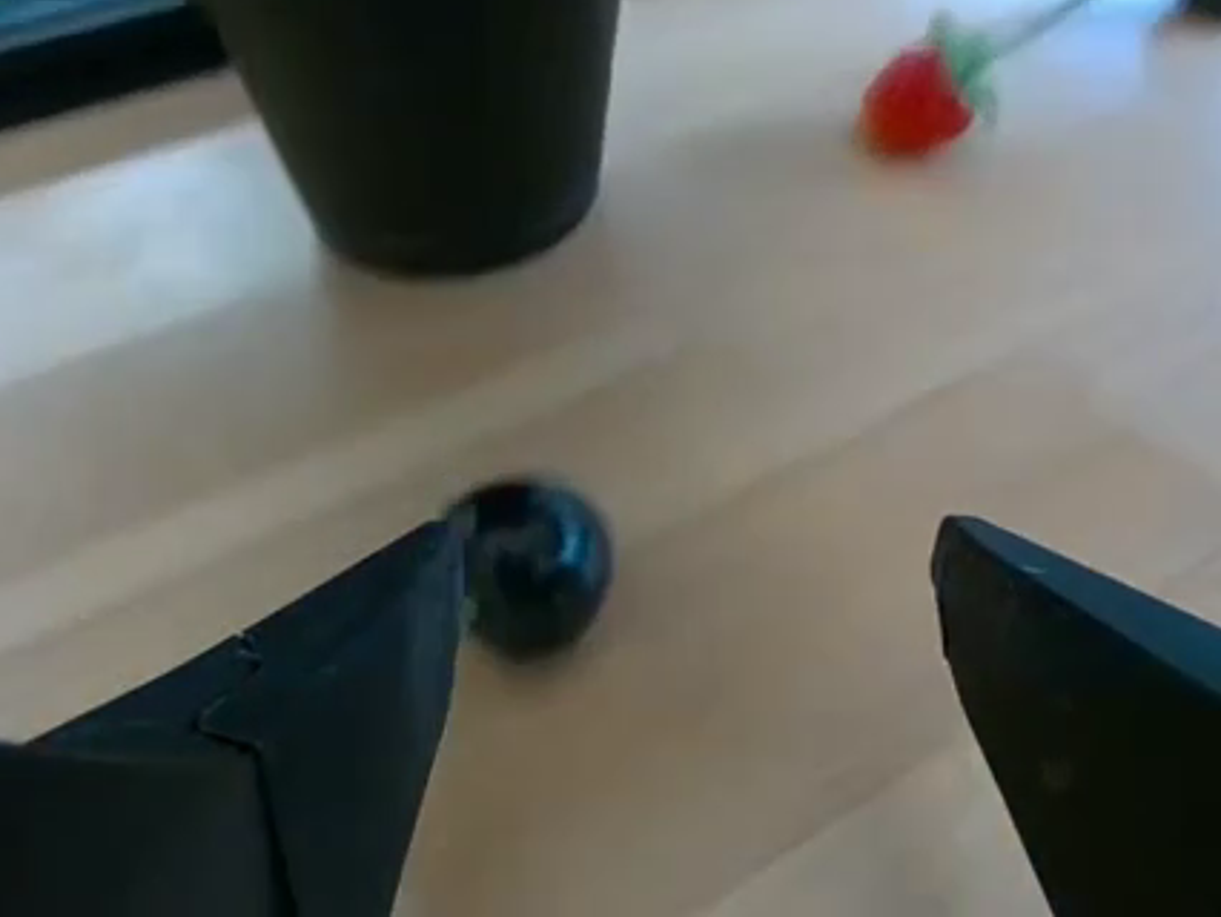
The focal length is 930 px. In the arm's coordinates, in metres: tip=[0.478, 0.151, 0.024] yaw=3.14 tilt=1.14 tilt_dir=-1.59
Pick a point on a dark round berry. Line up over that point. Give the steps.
Dark round berry: at (525, 568)
Spot straight below the gripper: (665, 671)
Gap right in the picture ≈ -0.019 m
Gap up in the picture ≈ 0.010 m
Picture right, in the arm's axes = (cos(yaw), sin(yaw)) = (cos(3.14), sin(3.14)) = (-1.000, 0.002)
Picture up, in the arm's axes = (-sin(yaw), cos(yaw)) = (-0.002, -1.000)
Move = gap right × picture right + gap up × picture up = -0.019 × (-1.000, 0.002) + 0.010 × (-0.002, -1.000) = (0.019, -0.010) m
Goal = tip + move = (0.478, 0.151) + (0.019, -0.010) = (0.497, 0.141) m
Length of the move = √(0.019² + (-0.010)²) = 0.021 m
Already lined up (within 0.02 m)? 0.021 ≥ 0.02, so no
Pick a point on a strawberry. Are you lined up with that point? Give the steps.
Strawberry: at (915, 101)
Spot straight below the gripper: (665, 671)
Gap right in the picture ≈ 0.066 m
Gap up in the picture ≈ 0.140 m
Picture right, in the arm's axes = (cos(yaw), sin(yaw)) = (cos(3.14), sin(3.14)) = (-1.000, 0.002)
Picture up, in the arm's axes = (-sin(yaw), cos(yaw)) = (-0.002, -1.000)
Move = gap right × picture right + gap up × picture up = 0.066 × (-1.000, 0.002) + 0.140 × (-0.002, -1.000) = (-0.066, -0.140) m
Goal = tip + move = (0.478, 0.151) + (-0.066, -0.140) = (0.412, 0.011) m
Length of the move = √((-0.066)² + (-0.140)²) = 0.155 m
Lined up (within 0.02 m)? 0.155 ≥ 0.02, so no
